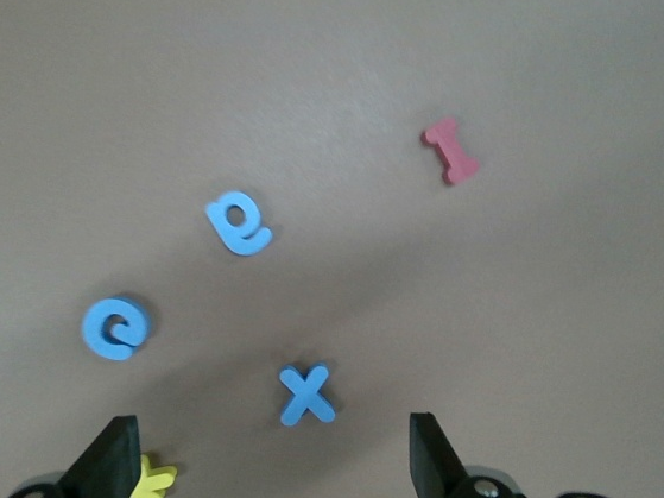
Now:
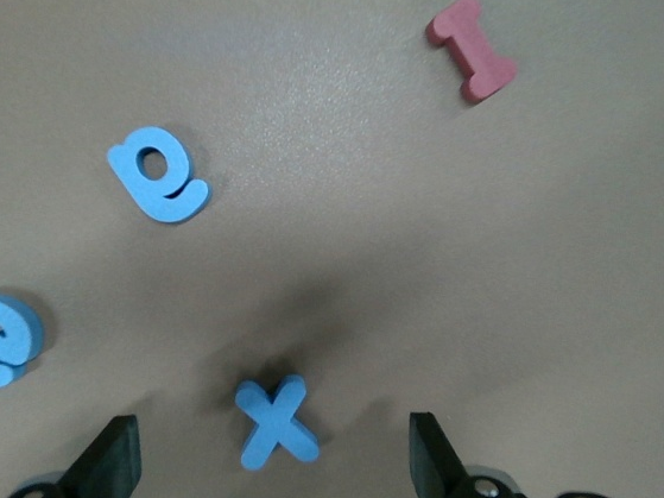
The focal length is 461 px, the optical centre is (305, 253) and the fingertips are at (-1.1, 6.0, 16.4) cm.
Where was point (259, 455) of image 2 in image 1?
[293, 417]
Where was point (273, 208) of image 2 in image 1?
[313, 248]
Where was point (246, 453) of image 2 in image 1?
[284, 415]
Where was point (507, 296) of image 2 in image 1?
[468, 315]
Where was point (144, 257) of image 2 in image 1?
[223, 276]
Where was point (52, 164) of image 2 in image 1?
[167, 212]
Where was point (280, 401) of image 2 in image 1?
[310, 379]
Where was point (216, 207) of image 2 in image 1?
[275, 245]
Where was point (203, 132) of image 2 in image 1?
[268, 195]
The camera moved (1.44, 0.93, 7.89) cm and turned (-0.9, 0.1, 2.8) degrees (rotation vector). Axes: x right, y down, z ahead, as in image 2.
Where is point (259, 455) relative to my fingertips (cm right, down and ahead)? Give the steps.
In image 1: (293, 417)
Lens distortion: small
Without the rotation = (293, 417) rotated by (0.9, -0.1, -2.8) degrees = (300, 409)
Shift in y = 409 - 455 = -46 px
Pixels from centre = 409 - 253 = 156 px
Depth = (focal length * move down - pixels from centre * move ahead) / shift = (461 * 0.93 - 156 * 7.89) / (-46) = (428.73 - 1230.84) / (-46) = -802.11 / (-46) = 17.4 cm
Right of the camera = (x - centre x) * depth / focal length = (259 - 305) * 17.4 / 461 = -1.7 cm
Down from the camera = (y - centre y) * depth / focal length = (455 - 253) * 17.4 / 461 = 7.6 cm
From the fingertips = (right, down, depth) - fingertips = (-1.7, 7.6, 17.4) - (-1.1, 6.0, 16.4) = (-0.6, 1.6, 1.0) cm
Would the fingertips close on that exact spot? maybe
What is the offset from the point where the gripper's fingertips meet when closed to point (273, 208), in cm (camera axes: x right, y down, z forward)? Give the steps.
In image 1: (313, 248)
Lens distortion: small
Without the rotation = (313, 248) rotated by (0.9, -0.1, -2.8) degrees = (312, 240)
Shift in x = 312 - 273 = 39 px
Pixels from centre = 312 - 305 = 7 px
Depth = (focal length * move right - pixels from centre * move ahead) / shift = (461 * 1.44 - 7 * 7.89) / 39 = (663.84 - 55.23) / 39 = 608.61 / 39 = 15.6 cm
Right of the camera = (x - centre x) * depth / focal length = (273 - 305) * 15.6 / 461 = -1.1 cm
Down from the camera = (y - centre y) * depth / focal length = (208 - 253) * 15.6 / 461 = -1.5 cm
From the fingertips = (right, down, depth) - fingertips = (-1.1, -1.5, 15.6) - (-1.1, 6.0, 16.4) = (0.0, -7.5, -0.8) cm
Would the fingertips close on that exact spot? no
